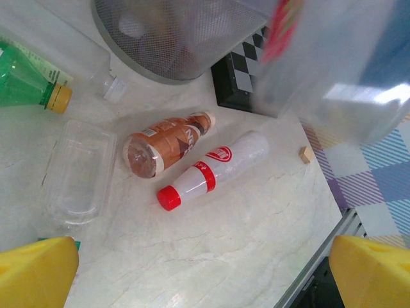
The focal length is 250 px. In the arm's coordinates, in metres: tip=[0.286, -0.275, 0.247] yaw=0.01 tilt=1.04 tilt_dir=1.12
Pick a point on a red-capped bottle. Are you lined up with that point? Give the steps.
Red-capped bottle: at (211, 172)
Going straight down, the gripper lands at: (70, 263)
Offset right in the image ≈ 0.148 m
Offset up in the image ≈ 0.117 m
Image right, in the arm's axes = (cos(yaw), sin(yaw)) = (cos(0.01), sin(0.01)) = (1.000, 0.010)
Image up, in the arm's axes = (-sin(yaw), cos(yaw)) = (-0.010, 1.000)
Move = offset right · image right + offset up · image up = 0.148 · (1.000, 0.010) + 0.117 · (-0.010, 1.000) = (0.147, 0.118) m
Target = tip + move = (0.286, -0.275) + (0.147, 0.118) = (0.433, -0.157) m
Distance to move = √(0.147² + 0.118²) = 0.189 m
Lined up (within 0.02 m)? 0.189 ≥ 0.02, so no
